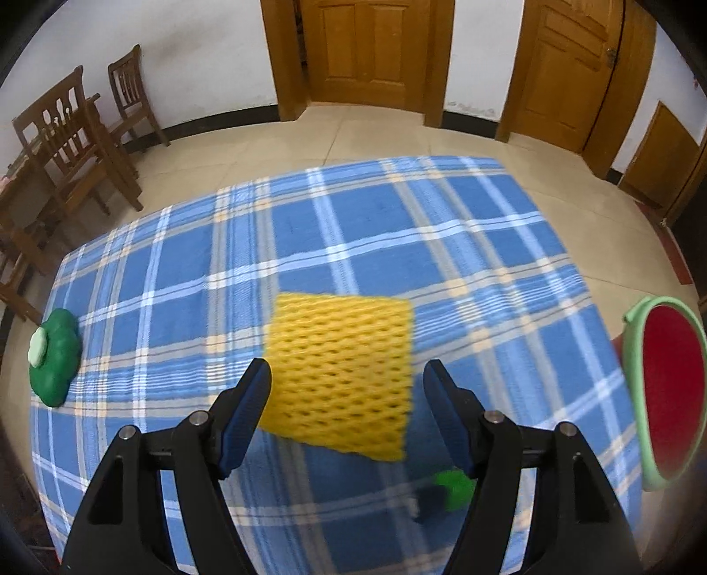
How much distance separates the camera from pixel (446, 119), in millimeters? ~1269 mm
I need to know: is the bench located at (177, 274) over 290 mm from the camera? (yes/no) no
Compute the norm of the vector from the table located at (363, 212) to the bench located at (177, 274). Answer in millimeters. ~151 mm
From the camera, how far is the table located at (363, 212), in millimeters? ~198 mm
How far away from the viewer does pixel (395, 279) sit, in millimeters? ~167 mm
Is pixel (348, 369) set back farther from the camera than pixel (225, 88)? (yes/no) no
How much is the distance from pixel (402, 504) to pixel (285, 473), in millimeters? ~61 mm
